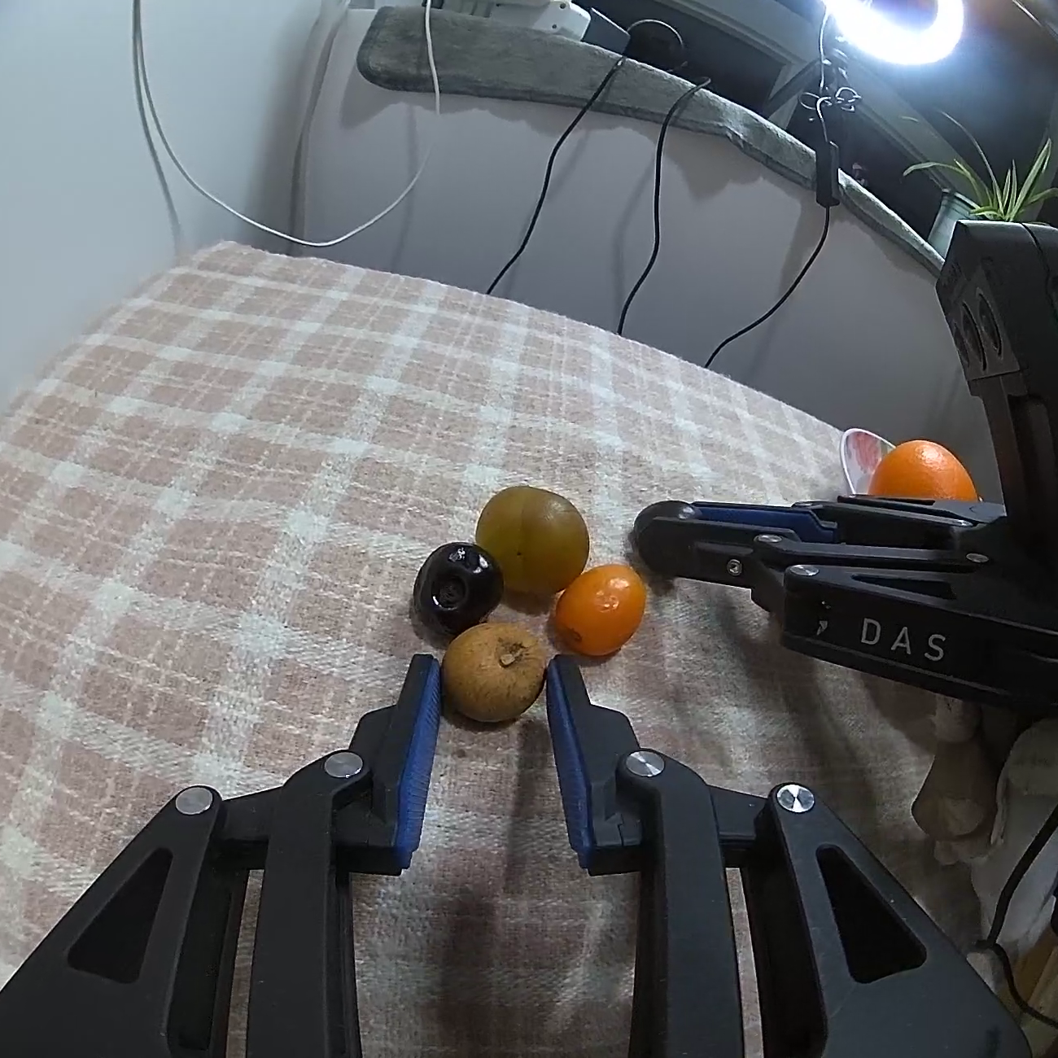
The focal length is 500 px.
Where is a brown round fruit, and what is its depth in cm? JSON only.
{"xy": [492, 670], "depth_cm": 11.4}
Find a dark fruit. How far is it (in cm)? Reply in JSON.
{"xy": [461, 582], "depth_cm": 12.6}
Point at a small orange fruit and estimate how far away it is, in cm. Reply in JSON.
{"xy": [601, 608], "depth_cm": 13.4}
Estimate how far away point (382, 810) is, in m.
0.072
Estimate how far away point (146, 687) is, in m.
0.100
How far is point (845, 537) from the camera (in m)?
0.144
